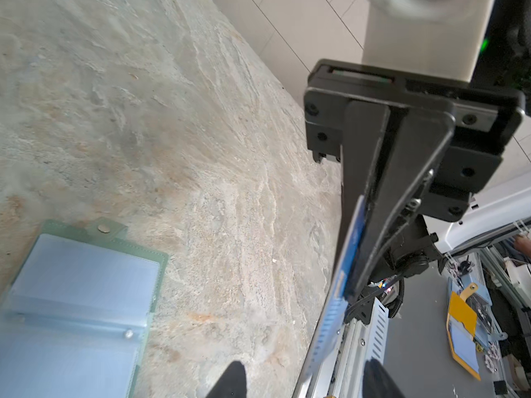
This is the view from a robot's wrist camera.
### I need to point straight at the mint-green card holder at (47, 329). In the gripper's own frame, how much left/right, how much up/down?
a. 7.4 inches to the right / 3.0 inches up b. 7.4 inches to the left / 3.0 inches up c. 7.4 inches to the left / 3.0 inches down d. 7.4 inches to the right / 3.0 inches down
c

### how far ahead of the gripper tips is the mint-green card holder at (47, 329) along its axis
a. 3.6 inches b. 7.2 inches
a

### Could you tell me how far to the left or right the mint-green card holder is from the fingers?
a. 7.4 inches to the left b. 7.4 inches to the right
a

